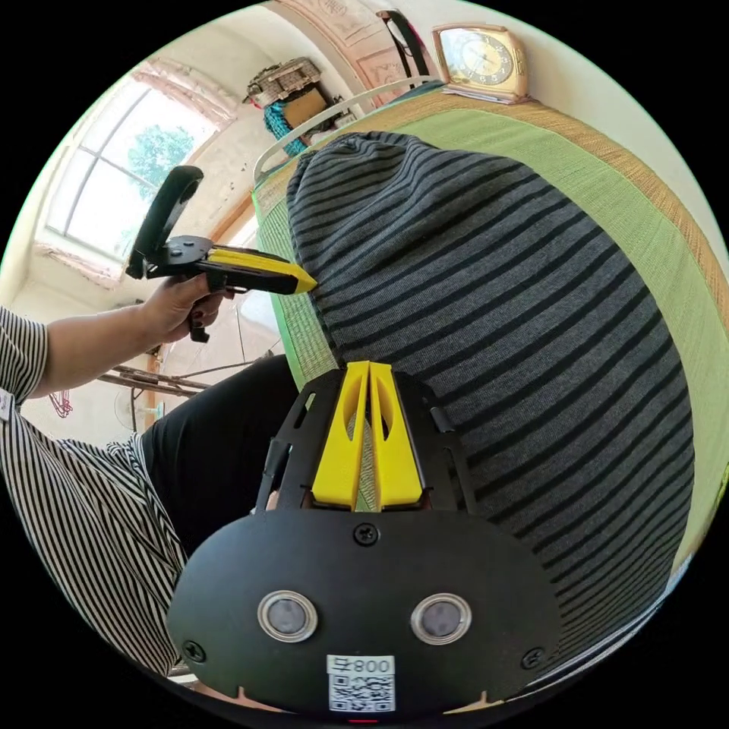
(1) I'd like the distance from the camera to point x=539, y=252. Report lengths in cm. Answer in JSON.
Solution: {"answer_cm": 11.5}
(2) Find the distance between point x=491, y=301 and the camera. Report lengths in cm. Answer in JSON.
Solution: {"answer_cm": 12.7}
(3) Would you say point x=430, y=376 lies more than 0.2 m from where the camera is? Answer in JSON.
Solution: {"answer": false}
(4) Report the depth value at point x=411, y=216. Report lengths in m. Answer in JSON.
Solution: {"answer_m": 0.162}
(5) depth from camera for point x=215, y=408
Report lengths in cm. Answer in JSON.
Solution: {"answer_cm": 17.9}
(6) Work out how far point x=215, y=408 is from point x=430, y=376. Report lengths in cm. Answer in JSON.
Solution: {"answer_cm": 20.0}
